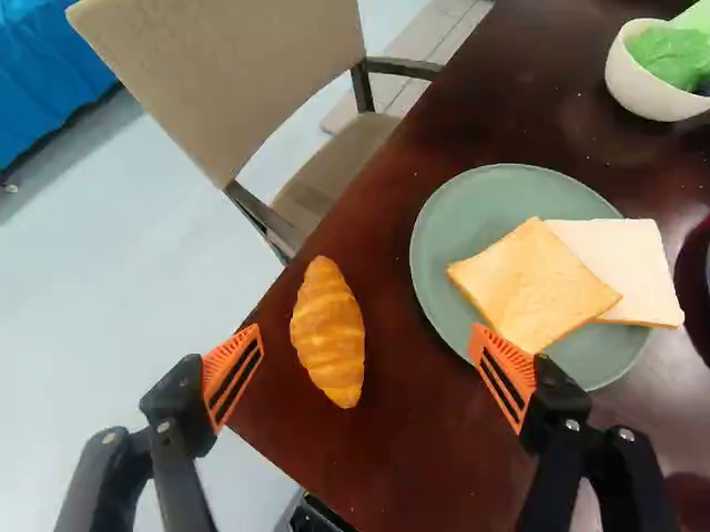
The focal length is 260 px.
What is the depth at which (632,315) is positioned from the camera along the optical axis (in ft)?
0.802

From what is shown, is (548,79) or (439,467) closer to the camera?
(439,467)

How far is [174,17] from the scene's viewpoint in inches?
13.87

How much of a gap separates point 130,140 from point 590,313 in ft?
6.265

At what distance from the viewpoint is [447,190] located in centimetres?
31.3

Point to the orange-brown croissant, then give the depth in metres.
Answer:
[330, 334], 0.229 metres

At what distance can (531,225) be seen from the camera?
27.5cm

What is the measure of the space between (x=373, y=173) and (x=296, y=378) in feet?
0.856

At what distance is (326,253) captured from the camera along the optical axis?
305 millimetres

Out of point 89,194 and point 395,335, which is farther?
point 89,194

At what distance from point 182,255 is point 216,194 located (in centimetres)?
31.6

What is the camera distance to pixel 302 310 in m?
0.242

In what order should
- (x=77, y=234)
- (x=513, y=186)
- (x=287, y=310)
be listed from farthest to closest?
(x=77, y=234)
(x=513, y=186)
(x=287, y=310)

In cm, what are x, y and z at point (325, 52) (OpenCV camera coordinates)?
(-8.7, -48.4, 56.0)

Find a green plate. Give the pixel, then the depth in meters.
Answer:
[449,227], 0.306 meters

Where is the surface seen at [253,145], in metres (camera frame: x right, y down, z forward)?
(-0.238, -0.279, 0.556)

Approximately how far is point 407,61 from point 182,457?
83.1 cm

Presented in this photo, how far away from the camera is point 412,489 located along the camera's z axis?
226 mm

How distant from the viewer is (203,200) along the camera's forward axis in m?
1.183
